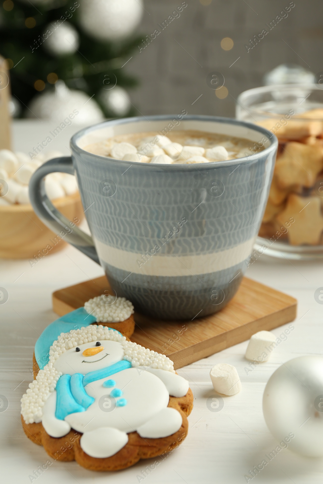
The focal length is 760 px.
Query: In this picture, how far from the camera is the white ornament on table @ <65, 107> (centimeters)?
Result: 79.6
Query: Pick the nearer of the point at <193, 224> and the point at <289, 211>.
Result: point at <193, 224>
Query: What's the range from the camera to the wooden coaster (centimeters)?
Result: 39.2
